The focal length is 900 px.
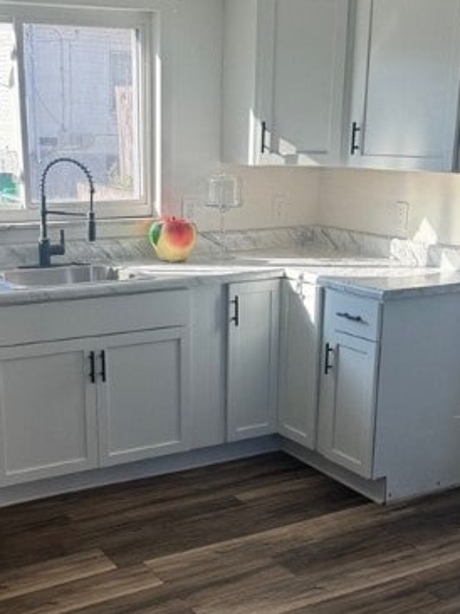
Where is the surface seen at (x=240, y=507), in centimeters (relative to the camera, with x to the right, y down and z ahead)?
(4, 82, 365)

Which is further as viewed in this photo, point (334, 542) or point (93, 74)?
point (93, 74)

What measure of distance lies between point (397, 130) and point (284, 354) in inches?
42.2

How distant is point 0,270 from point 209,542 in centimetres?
152

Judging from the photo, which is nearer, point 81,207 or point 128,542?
point 128,542

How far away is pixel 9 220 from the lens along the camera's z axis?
404 cm

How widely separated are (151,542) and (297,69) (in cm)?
216

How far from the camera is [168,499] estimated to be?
3726 mm

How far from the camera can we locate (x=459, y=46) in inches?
139

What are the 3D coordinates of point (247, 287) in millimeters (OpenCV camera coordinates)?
(75, -79, 3963)

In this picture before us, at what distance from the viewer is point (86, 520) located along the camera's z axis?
349 centimetres

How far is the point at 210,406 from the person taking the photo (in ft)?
13.1

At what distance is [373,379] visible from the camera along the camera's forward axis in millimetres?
3571

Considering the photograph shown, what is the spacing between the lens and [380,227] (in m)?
4.37

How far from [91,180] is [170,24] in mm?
824

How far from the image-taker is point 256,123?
4230 mm

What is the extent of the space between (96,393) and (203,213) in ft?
4.02

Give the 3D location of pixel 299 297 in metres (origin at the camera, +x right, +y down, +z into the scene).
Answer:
(0.30, -0.04, 3.96)

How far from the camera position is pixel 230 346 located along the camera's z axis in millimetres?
3978

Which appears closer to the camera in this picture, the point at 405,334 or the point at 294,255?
the point at 405,334

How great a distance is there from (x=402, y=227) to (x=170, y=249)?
42.0 inches
